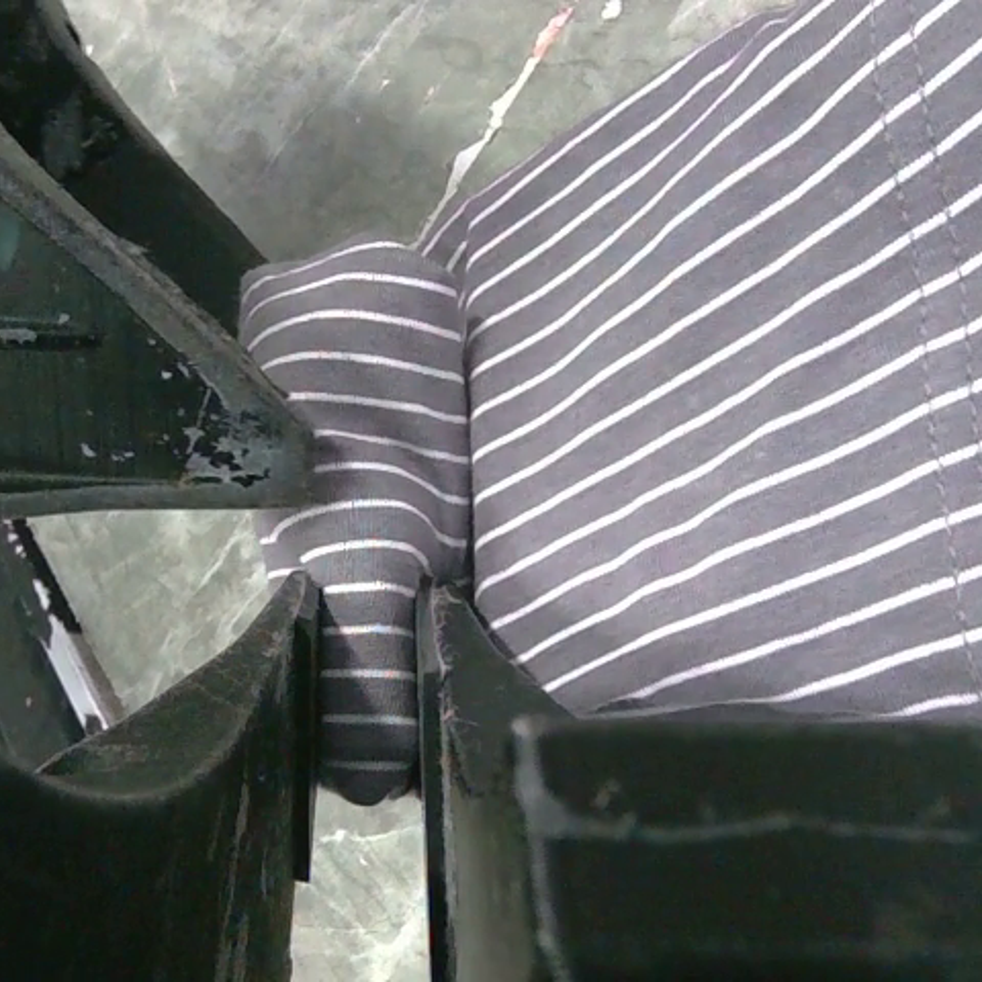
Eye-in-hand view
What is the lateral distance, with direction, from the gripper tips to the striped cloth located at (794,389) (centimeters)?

Right by 5.7 cm

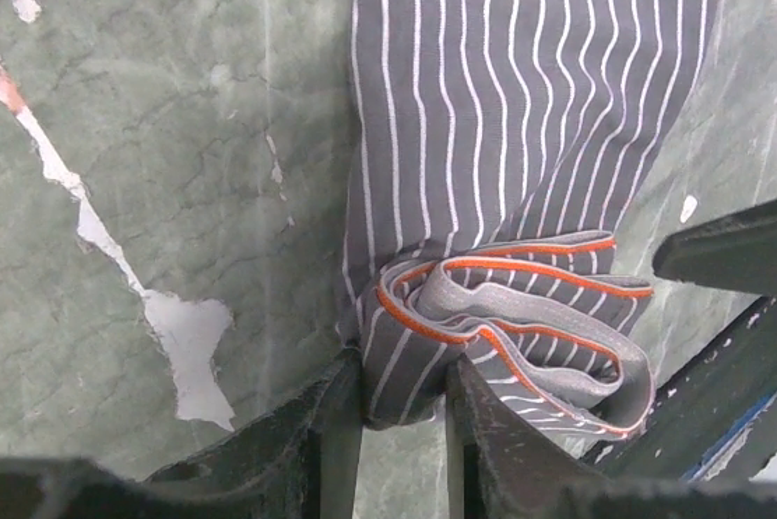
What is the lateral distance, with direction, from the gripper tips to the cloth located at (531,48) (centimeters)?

Right by 3.0 cm

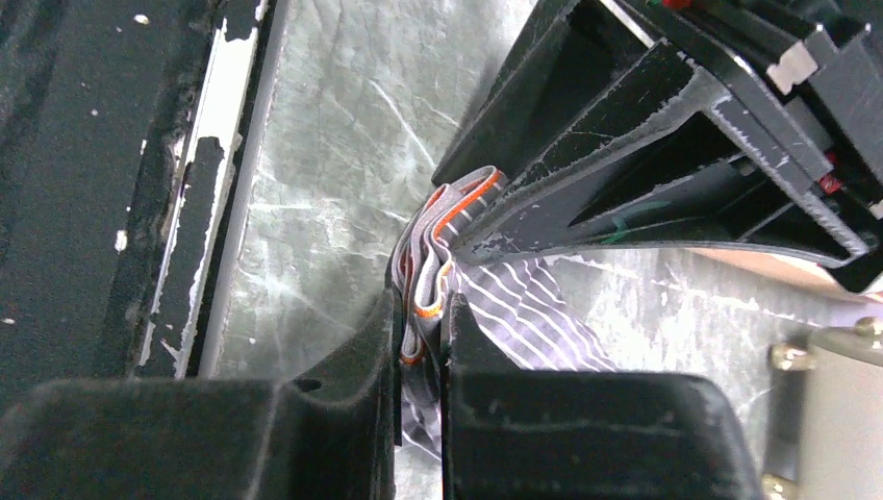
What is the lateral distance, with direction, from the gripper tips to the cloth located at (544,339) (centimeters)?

Right by 4.6 cm

